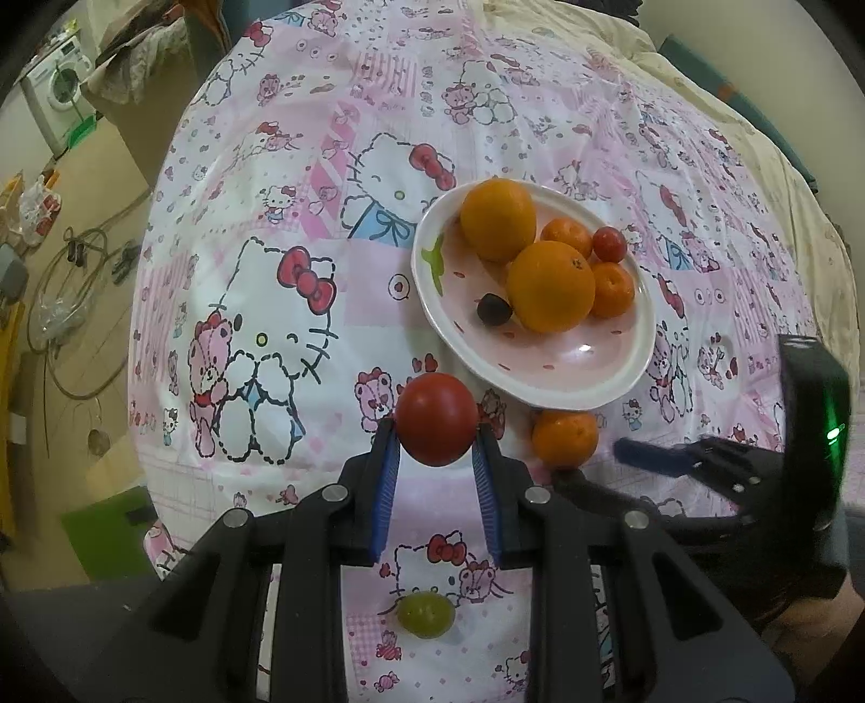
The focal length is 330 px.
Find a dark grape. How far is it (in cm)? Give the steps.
Location: (493, 310)
Endpoints: (481, 298), (506, 323)
Apparent size = sqrt((506 - 481)^2 + (323 - 298)^2) = 35 px
Actual size: about 2.3 cm
Distance = focal length * actual size / apparent size = 330 * 2.3 / 35 = 21.7 cm
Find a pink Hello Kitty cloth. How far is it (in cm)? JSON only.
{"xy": [271, 303], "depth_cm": 18.0}
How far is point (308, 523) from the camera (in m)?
0.065
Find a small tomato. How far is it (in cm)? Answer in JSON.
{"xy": [610, 244], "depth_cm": 22.9}
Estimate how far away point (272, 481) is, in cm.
15.1
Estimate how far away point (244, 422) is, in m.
0.156
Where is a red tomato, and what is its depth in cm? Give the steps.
Location: (436, 418)
Endpoints: (411, 380), (461, 456)
Apparent size = sqrt((461 - 411)^2 + (456 - 380)^2) = 91 px
Actual size: about 3.0 cm
Distance = focal length * actual size / apparent size = 330 * 3.0 / 91 = 10.9 cm
